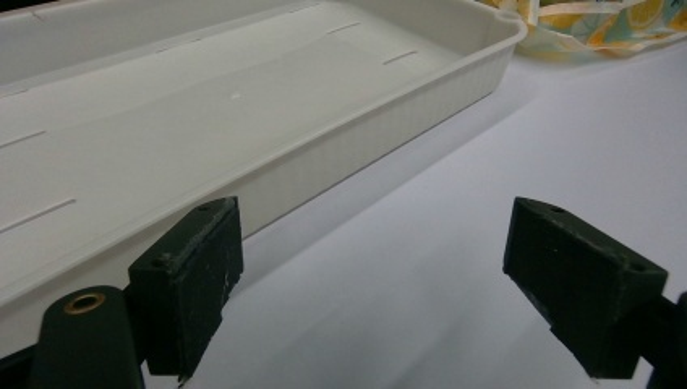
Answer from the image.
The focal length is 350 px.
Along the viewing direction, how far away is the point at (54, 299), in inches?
The depth is 4.3 in.
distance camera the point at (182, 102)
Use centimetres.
I'd estimate 22.1 cm.
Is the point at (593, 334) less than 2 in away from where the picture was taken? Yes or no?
No.
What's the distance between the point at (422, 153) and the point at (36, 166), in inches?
About 8.1 in, straight-line.
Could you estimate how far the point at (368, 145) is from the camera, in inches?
Around 6.9 in.
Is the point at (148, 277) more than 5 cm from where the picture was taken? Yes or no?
Yes.
